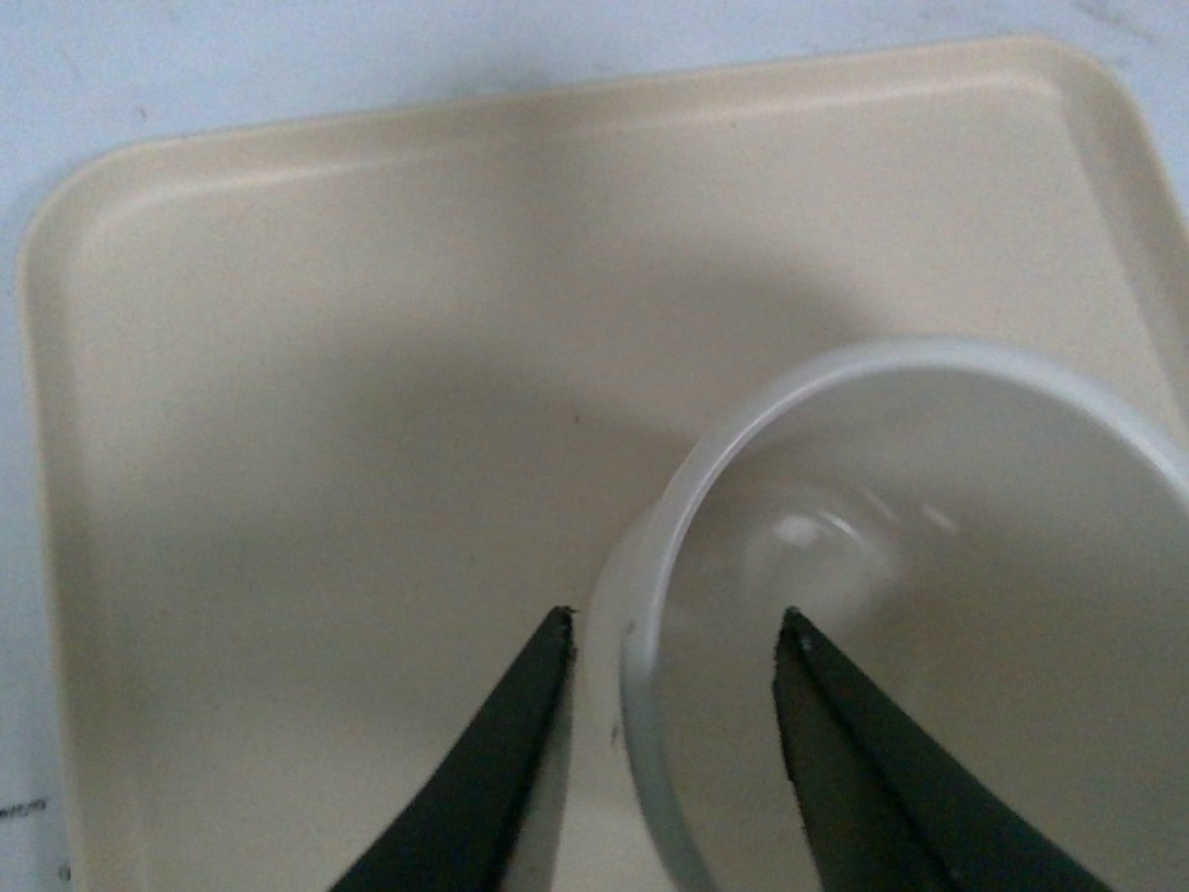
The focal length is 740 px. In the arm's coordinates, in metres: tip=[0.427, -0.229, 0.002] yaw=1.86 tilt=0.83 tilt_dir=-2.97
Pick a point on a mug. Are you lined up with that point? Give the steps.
Mug: at (931, 556)
Spot straight below the gripper: (659, 612)
Offset right in the image ≈ 0.074 m
Offset up in the image ≈ 0.019 m
Image right, in the arm's axes = (cos(yaw), sin(yaw)) = (cos(1.86), sin(1.86)) = (-0.285, 0.958)
Image up, in the arm's axes = (-sin(yaw), cos(yaw)) = (-0.958, -0.285)
Move = offset right × image right + offset up × image up = 0.074 × (-0.285, 0.958) + 0.019 × (-0.958, -0.285) = (-0.039, 0.065) m
New position = tip + move = (0.427, -0.229) + (-0.039, 0.065) = (0.388, -0.164) m
Distance to move = √((-0.039)² + 0.065²) = 0.076 m
Lined up (within 0.02 m)? 0.076 ≥ 0.02, so no
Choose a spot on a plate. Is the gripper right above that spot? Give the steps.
Plate: at (333, 372)
Spot straight below the gripper: (659, 612)
Offset right in the image ≈ -0.063 m
Offset up in the image ≈ 0.061 m
Image right, in the arm's axes = (cos(yaw), sin(yaw)) = (cos(1.86), sin(1.86)) = (-0.285, 0.958)
Image up, in the arm's axes = (-sin(yaw), cos(yaw)) = (-0.958, -0.285)
Move = offset right × image right + offset up × image up = -0.063 × (-0.285, 0.958) + 0.061 × (-0.958, -0.285) = (-0.040, -0.078) m
New position = tip + move = (0.427, -0.229) + (-0.040, -0.078) = (0.387, -0.307) m
Distance to move = √((-0.040)² + (-0.078)²) = 0.088 m
Lined up (within 0.02 m)? 0.088 ≥ 0.02, so no
